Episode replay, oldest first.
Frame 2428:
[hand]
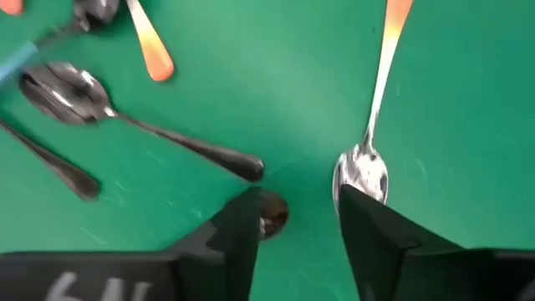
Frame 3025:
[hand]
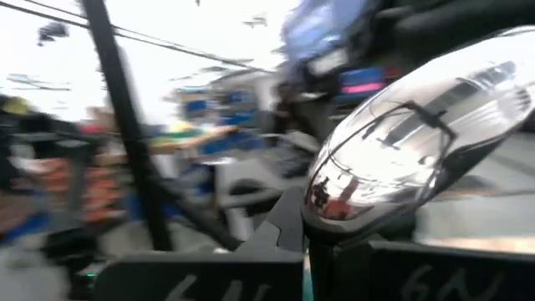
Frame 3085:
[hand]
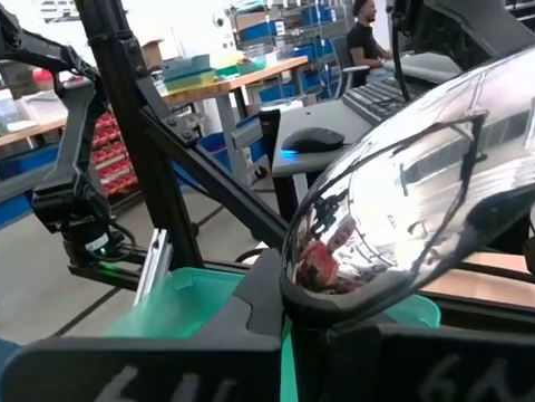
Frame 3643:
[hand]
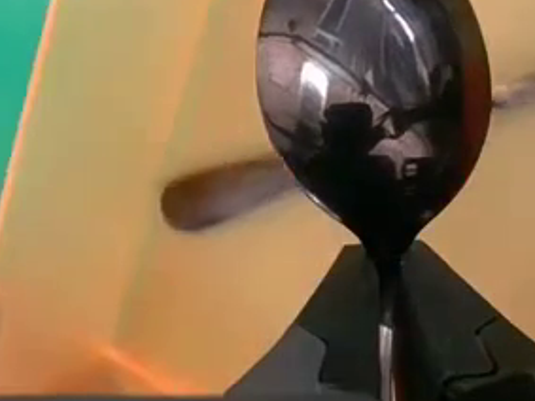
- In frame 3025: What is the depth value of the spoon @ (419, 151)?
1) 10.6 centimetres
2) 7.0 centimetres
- 2) 7.0 centimetres
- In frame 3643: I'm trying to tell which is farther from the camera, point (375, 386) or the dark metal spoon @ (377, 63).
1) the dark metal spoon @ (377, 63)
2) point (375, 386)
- 1) the dark metal spoon @ (377, 63)
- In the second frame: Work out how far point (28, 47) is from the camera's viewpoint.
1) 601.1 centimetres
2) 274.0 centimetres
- 2) 274.0 centimetres
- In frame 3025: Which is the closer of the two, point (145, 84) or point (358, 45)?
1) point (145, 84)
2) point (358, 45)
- 2) point (358, 45)
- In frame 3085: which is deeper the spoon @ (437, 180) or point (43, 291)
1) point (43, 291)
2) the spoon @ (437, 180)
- 1) point (43, 291)
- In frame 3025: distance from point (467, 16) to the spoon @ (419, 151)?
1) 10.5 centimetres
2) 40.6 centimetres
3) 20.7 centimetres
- 3) 20.7 centimetres
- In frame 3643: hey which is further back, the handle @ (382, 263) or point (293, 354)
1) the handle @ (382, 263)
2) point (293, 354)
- 1) the handle @ (382, 263)
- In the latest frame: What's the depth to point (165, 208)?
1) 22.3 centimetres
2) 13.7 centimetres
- 1) 22.3 centimetres
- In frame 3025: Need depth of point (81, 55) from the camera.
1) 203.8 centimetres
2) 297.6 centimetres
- 2) 297.6 centimetres
